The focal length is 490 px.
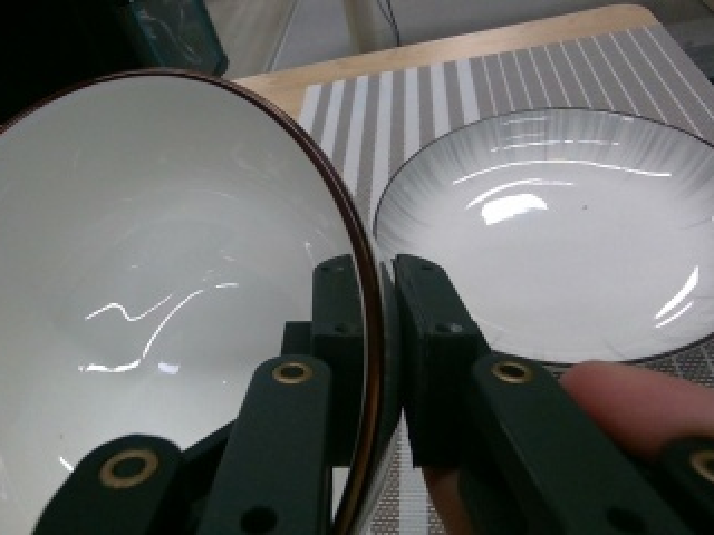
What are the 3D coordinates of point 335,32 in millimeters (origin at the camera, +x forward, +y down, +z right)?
(2024, -987, -90)

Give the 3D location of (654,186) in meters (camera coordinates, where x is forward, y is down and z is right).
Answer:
(0.272, -0.045, 0.163)

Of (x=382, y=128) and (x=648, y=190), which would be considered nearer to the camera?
(x=648, y=190)

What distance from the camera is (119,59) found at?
136.6 cm

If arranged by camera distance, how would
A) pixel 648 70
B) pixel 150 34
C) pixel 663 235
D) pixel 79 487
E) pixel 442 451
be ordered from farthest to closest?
pixel 150 34 > pixel 648 70 > pixel 663 235 > pixel 442 451 > pixel 79 487

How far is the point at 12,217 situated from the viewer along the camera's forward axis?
16.8cm

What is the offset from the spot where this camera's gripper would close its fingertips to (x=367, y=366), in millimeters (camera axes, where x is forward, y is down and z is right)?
(-33, 10, -2)

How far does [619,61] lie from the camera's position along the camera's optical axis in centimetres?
38.1

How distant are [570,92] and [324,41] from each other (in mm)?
1850

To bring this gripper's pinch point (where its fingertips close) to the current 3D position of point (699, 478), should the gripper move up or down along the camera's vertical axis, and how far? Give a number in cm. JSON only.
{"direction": "down", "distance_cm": 1.7}

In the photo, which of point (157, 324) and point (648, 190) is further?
point (648, 190)

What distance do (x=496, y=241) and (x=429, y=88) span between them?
19.6 centimetres

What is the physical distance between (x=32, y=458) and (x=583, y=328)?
23.1cm

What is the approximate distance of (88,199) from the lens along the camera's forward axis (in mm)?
173

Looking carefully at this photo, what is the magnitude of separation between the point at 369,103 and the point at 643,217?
0.24 meters

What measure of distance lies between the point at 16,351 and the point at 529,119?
295mm

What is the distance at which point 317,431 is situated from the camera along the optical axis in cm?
6.1

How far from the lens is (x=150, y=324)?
0.18 meters

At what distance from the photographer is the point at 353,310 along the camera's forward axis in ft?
0.28

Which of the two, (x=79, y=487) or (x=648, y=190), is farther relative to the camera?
(x=648, y=190)

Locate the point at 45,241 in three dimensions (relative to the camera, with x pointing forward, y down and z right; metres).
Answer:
(0.174, -0.010, -0.115)

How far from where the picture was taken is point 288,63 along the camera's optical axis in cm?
200.2

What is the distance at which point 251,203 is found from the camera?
16.5 cm

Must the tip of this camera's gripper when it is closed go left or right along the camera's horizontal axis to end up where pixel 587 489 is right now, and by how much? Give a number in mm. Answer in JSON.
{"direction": "right", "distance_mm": 20}

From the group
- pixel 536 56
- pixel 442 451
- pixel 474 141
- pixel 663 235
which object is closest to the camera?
pixel 442 451

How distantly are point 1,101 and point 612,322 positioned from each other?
61.54 inches

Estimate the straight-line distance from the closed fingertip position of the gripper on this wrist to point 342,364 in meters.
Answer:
0.04
